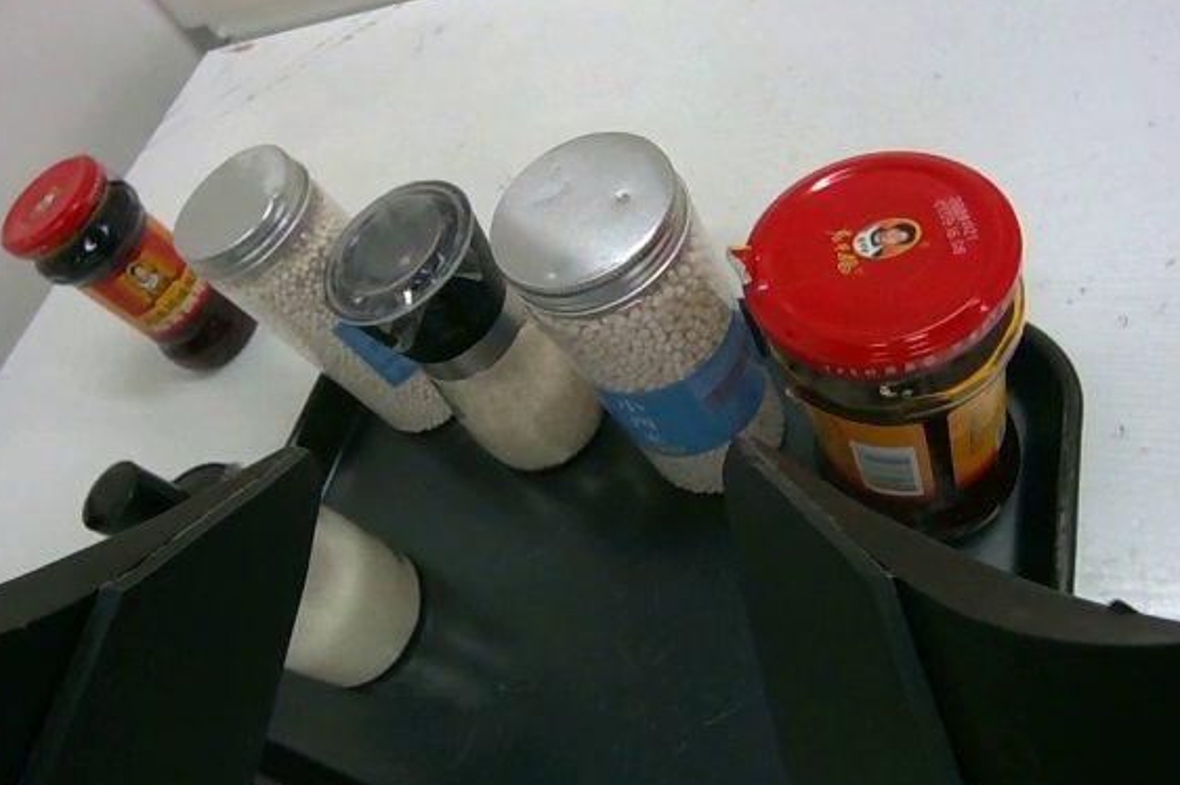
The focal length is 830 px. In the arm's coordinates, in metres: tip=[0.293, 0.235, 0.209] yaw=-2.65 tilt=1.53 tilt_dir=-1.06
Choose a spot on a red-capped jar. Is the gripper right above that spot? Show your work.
Red-capped jar: at (882, 263)
Spot straight below the gripper: (769, 704)
Gap right in the image: about 0.072 m
Gap up in the image: about 0.062 m
Image right, in the arm's axes = (cos(yaw), sin(yaw)) = (cos(-2.65), sin(-2.65)) = (-0.882, -0.472)
Image up, in the arm's axes = (-sin(yaw), cos(yaw)) = (0.472, -0.882)
Move = gap right * image right + gap up * image up = 0.072 * (-0.882, -0.472) + 0.062 * (0.472, -0.882) = (-0.034, -0.089) m
Goal = tip + move = (0.293, 0.235) + (-0.034, -0.089) = (0.259, 0.146) m
Length of the move = sqrt((-0.034)^2 + (-0.089)^2) = 0.095 m
Lined up (within 0.02 m)? 0.095 >= 0.02, so no
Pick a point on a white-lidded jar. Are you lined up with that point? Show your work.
White-lidded jar: at (257, 229)
Spot straight below the gripper: (769, 704)
Gap right in the image: about -0.127 m
Gap up in the image: about 0.147 m
Image right, in the arm's axes = (cos(yaw), sin(yaw)) = (cos(-2.65), sin(-2.65)) = (-0.882, -0.472)
Image up, in the arm's axes = (-sin(yaw), cos(yaw)) = (0.472, -0.882)
Move = gap right * image right + gap up * image up = -0.127 * (-0.882, -0.472) + 0.147 * (0.472, -0.882) = (0.181, -0.070) m
Goal = tip + move = (0.293, 0.235) + (0.181, -0.070) = (0.474, 0.165) m
Length of the move = sqrt(0.181^2 + (-0.070)^2) = 0.194 m
Lined up (within 0.02 m)? 0.194 >= 0.02, so no
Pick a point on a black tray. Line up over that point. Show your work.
Black tray: at (570, 702)
Spot straight below the gripper: (769, 704)
Gap right in the image: about -0.074 m
Gap up in the image: about 0.009 m
Image right, in the arm's axes = (cos(yaw), sin(yaw)) = (cos(-2.65), sin(-2.65)) = (-0.882, -0.472)
Image up, in the arm's axes = (-sin(yaw), cos(yaw)) = (0.472, -0.882)
Move = gap right * image right + gap up * image up = -0.074 * (-0.882, -0.472) + 0.009 * (0.472, -0.882) = (0.070, 0.027) m
Goal = tip + move = (0.293, 0.235) + (0.070, 0.027) = (0.363, 0.262) m
Length of the move = sqrt(0.070^2 + 0.027^2) = 0.075 m
Lined up before moving (within 0.02 m)? 0.075 >= 0.02, so no
